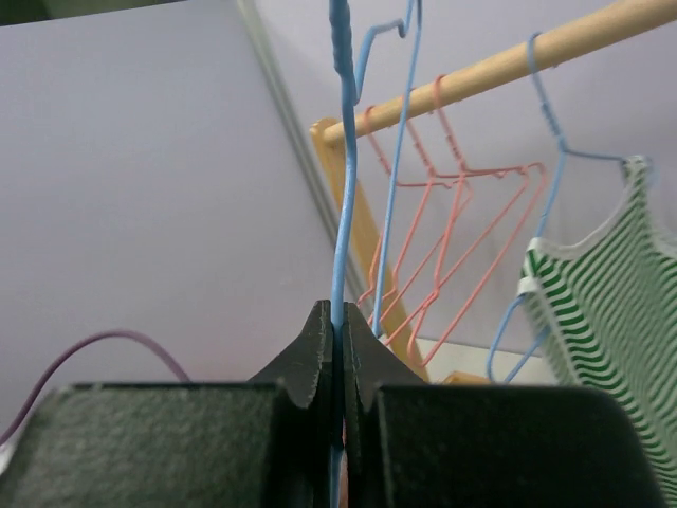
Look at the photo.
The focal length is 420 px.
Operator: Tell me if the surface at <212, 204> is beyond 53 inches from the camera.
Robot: No
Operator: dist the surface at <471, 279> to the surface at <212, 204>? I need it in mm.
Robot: About 582 millimetres
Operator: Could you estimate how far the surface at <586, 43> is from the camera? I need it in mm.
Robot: About 329 millimetres
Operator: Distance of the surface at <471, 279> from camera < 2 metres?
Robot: Yes
